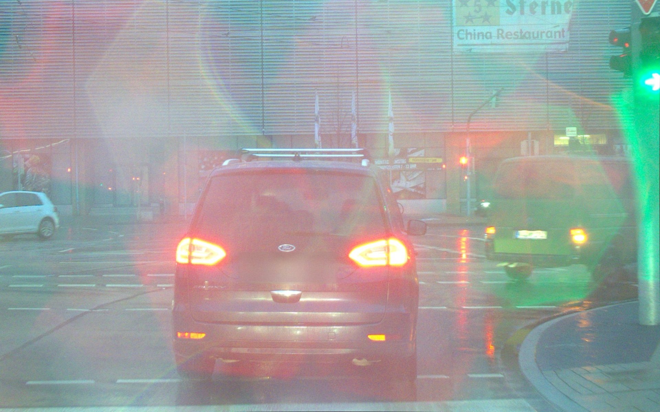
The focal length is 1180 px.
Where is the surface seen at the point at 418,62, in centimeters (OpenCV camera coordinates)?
(513, -785, 6654)

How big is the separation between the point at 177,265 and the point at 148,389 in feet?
2.79

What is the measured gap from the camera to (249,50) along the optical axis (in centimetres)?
6680

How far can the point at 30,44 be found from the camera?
67184mm

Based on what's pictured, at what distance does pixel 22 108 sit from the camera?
221 ft

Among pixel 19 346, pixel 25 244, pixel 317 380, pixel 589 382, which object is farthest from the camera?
pixel 25 244

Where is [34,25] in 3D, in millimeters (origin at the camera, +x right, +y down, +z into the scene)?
(-16725, -9979, 67057)

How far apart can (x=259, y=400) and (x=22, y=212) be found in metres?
26.8

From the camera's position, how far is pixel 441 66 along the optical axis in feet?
218

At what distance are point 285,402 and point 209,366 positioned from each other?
573mm

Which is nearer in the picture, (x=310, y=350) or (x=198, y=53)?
(x=310, y=350)

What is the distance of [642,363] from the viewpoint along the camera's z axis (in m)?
9.94

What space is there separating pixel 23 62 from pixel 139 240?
61.8 m

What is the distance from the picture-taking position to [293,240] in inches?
314

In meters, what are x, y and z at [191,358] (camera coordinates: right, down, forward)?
(-0.93, 1.06, 8.01)

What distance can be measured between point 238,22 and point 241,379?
60223mm

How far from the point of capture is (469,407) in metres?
8.12

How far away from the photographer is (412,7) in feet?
218

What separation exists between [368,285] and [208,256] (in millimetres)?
1104

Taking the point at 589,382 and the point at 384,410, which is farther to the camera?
the point at 589,382

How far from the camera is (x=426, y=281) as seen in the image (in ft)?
26.2

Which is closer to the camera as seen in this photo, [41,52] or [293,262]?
[293,262]

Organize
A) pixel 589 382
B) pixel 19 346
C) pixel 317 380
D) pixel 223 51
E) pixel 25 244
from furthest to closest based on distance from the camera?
pixel 223 51, pixel 25 244, pixel 19 346, pixel 589 382, pixel 317 380
